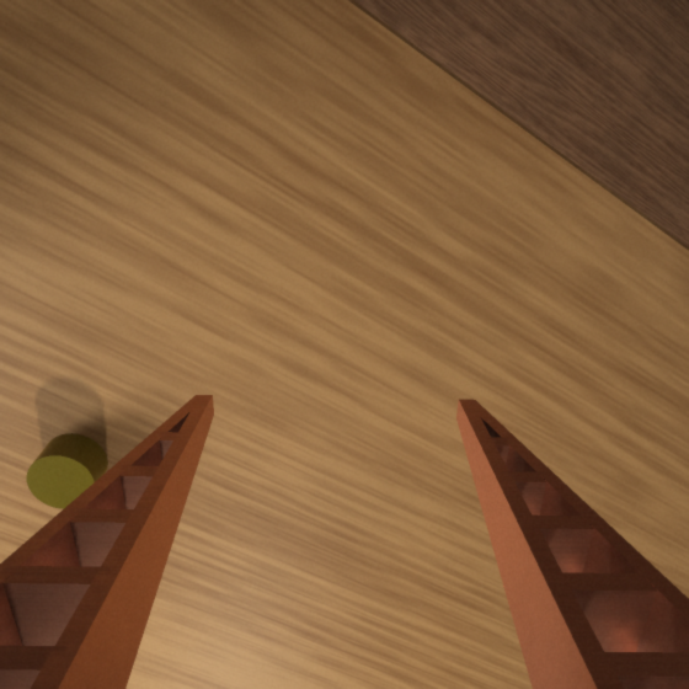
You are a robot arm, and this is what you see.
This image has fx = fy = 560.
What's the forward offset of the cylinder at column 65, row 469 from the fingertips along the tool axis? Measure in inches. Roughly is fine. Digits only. 7
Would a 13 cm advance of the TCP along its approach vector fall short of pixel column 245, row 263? yes
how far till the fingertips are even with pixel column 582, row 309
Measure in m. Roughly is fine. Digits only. 0.21
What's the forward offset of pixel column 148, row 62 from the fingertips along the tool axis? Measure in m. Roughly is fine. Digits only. 0.20
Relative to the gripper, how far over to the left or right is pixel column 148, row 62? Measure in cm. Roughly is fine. left by 10
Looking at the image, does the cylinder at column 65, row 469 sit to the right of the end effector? no
